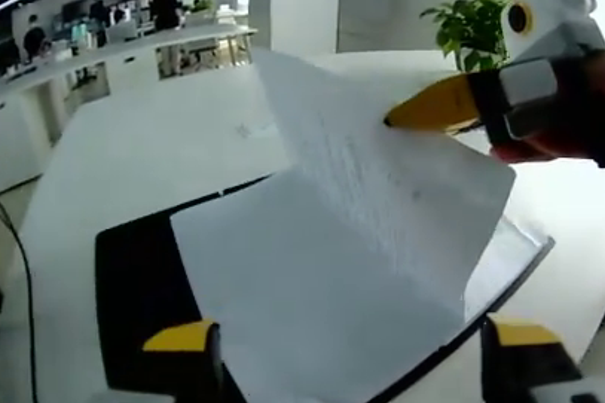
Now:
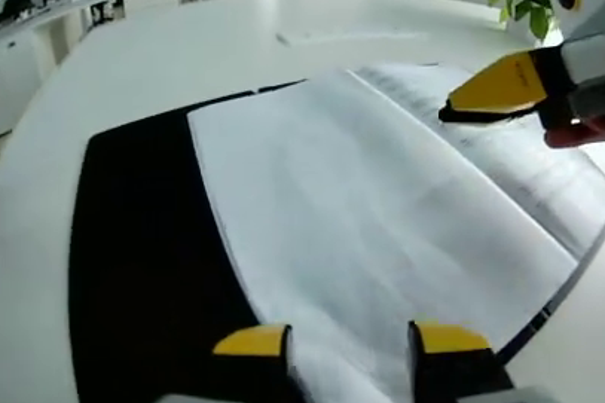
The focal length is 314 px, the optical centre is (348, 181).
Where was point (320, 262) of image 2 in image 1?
[266, 331]
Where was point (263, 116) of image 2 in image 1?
[228, 217]
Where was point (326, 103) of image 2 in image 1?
[276, 202]
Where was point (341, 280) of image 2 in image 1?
[279, 343]
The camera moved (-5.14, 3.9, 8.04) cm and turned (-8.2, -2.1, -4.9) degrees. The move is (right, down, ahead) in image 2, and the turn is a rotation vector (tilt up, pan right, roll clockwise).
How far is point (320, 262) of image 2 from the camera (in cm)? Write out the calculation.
Match in image 1: (266, 331)
Lens distortion: too large to triangulate
Depth by eye ≈ 16.4 cm
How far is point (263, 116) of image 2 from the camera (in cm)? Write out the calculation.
Match in image 1: (228, 217)
Lens distortion: too large to triangulate
Depth by eye ≈ 26.8 cm
